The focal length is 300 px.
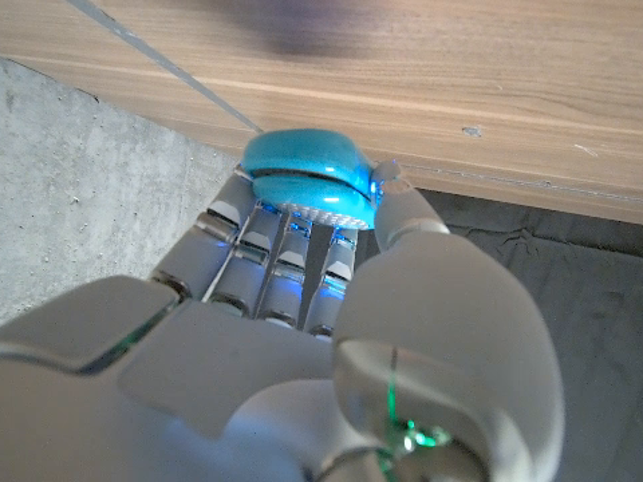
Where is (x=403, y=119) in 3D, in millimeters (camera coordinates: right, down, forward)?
(78, -106, 281)

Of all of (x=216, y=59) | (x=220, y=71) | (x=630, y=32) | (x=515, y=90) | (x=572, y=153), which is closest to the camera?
(x=630, y=32)

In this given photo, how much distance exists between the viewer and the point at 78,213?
0.441 meters

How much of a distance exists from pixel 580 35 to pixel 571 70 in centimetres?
3.1

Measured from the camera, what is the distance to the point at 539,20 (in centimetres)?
12.8

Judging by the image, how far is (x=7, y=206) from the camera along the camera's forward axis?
0.358 meters

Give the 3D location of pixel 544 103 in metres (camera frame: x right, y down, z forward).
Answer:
(0.151, -0.085, 0.197)

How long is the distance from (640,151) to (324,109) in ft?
0.904

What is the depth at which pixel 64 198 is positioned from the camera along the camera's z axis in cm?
41.9

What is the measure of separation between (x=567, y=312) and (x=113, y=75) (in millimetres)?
1046

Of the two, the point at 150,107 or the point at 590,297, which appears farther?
the point at 590,297

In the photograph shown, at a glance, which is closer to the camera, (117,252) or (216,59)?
(216,59)

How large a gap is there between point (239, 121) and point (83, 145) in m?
0.228

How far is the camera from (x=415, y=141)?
339 mm

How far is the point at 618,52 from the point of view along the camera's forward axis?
0.450 ft

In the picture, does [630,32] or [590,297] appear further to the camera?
[590,297]

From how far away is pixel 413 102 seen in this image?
237 millimetres

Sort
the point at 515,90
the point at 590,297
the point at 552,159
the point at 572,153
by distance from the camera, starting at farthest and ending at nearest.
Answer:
the point at 590,297 > the point at 552,159 > the point at 572,153 > the point at 515,90

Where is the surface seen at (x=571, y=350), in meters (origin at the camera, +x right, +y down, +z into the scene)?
(0.685, 0.277, 0.784)

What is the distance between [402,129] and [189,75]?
20.7 centimetres

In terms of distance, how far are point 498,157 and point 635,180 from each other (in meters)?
0.153

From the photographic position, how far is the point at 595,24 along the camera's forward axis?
123 millimetres

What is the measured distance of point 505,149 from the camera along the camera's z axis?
12.04 inches
